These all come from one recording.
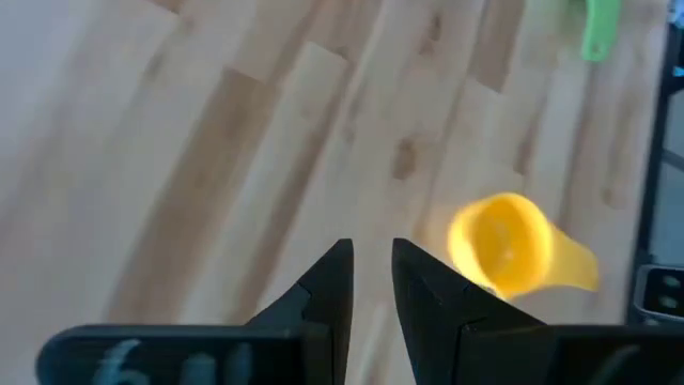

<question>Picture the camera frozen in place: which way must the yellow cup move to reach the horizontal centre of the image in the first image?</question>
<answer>left</answer>
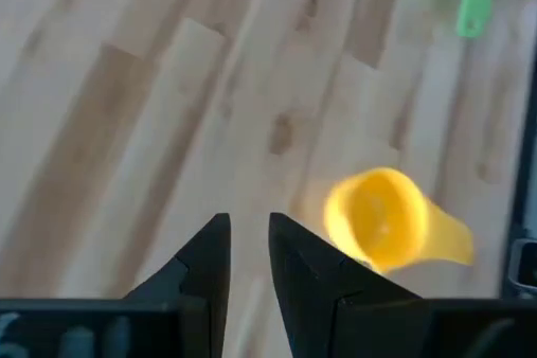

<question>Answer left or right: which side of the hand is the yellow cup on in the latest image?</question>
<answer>right</answer>
